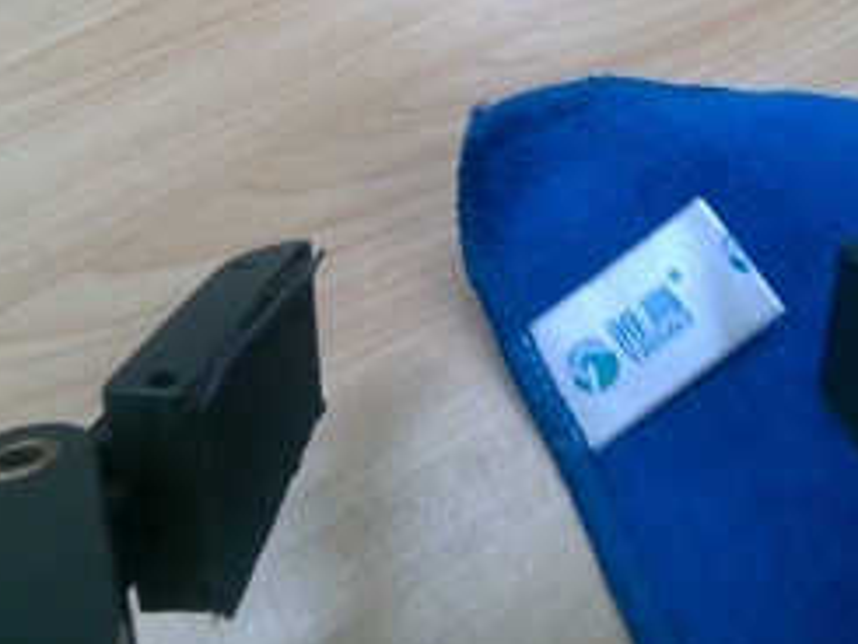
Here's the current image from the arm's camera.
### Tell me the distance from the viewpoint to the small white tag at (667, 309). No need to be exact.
Approx. 13 cm

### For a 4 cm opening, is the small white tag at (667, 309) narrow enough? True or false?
True

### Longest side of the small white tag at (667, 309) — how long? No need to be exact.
Approx. 4 cm

